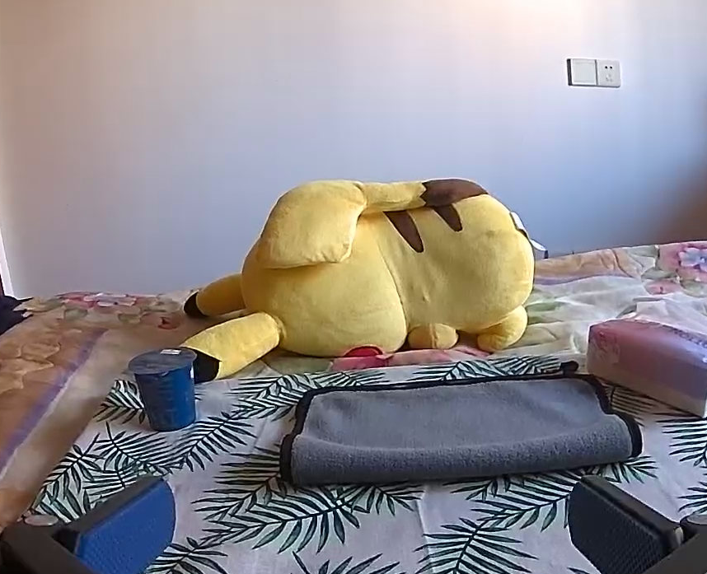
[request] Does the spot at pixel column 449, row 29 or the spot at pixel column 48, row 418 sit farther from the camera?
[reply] The spot at pixel column 449, row 29.
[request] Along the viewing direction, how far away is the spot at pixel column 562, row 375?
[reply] 597 mm.
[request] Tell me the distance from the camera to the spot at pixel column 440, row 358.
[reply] 728 mm.
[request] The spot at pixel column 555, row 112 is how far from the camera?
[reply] 1685 mm.
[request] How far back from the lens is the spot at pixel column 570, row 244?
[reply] 1786 mm.
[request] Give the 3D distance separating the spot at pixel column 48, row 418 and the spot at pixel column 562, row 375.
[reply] 547 mm.
